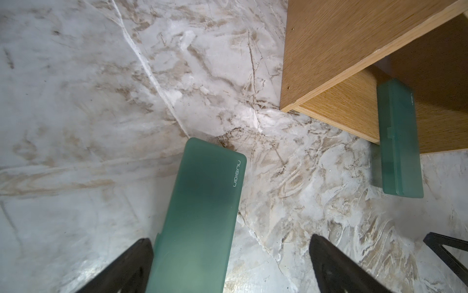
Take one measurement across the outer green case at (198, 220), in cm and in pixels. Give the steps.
Physical size ≈ 6.3 cm
Edges: (166, 214), (234, 227)
Size in pixels = √((234 - 166)² + (227 - 214)²) = 69 px
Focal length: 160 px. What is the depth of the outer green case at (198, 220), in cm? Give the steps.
Distance = focal length · physical size / size in pixels = 160 · 6.3 / 69 = 14.6 cm
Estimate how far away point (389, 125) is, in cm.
28.4
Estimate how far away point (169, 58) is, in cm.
19.1
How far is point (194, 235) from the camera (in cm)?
14.5
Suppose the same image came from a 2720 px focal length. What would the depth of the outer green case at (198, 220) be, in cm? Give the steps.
Distance = focal length · physical size / size in pixels = 2720 · 6.3 / 69 = 248.3 cm
